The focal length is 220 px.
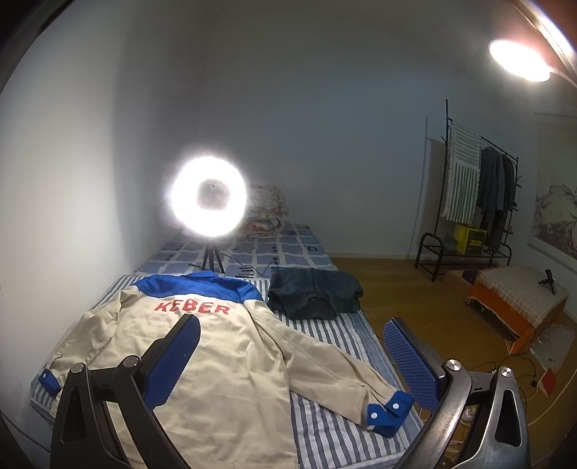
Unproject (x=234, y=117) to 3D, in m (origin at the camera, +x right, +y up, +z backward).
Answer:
(-0.425, 1.068, -1.548)

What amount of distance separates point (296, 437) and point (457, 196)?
207.7 centimetres

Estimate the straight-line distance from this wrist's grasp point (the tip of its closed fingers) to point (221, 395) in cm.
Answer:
37.1

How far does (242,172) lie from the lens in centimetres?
171.1

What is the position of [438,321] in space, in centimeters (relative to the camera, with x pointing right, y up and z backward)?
(94.6, -45.3, -108.8)

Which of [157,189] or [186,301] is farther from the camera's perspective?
[157,189]

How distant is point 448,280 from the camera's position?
1.474m

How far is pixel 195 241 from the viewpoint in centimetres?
126.8

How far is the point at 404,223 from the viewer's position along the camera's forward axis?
1.965 m

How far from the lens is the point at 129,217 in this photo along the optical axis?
82.0 centimetres

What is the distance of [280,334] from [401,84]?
2.343 m

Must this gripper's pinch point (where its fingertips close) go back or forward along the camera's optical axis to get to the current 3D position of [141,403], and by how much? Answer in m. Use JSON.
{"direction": "back", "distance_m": 0.084}

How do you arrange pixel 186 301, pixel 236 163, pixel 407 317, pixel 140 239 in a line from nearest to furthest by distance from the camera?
pixel 186 301 → pixel 140 239 → pixel 407 317 → pixel 236 163

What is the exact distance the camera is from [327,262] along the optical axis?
3.655ft

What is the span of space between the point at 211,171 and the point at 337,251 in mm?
1495

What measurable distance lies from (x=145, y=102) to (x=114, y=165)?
0.390 meters

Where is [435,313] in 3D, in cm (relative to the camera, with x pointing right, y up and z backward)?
(97.0, -42.3, -116.5)

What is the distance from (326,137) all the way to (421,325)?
1.574m

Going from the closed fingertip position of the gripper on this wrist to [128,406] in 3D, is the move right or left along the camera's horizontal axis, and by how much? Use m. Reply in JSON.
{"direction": "left", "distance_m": 0.051}

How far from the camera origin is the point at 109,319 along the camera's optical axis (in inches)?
18.52

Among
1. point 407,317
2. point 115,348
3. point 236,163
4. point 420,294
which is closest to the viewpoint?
point 115,348

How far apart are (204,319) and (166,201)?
36.00 inches

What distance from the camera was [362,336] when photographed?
1.888 feet

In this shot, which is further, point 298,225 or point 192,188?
point 298,225

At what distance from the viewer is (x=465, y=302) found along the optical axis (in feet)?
4.063

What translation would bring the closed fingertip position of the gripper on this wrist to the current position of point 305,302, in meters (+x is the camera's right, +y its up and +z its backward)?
(0.056, -0.127, -0.522)

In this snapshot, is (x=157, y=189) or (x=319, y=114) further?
(x=319, y=114)
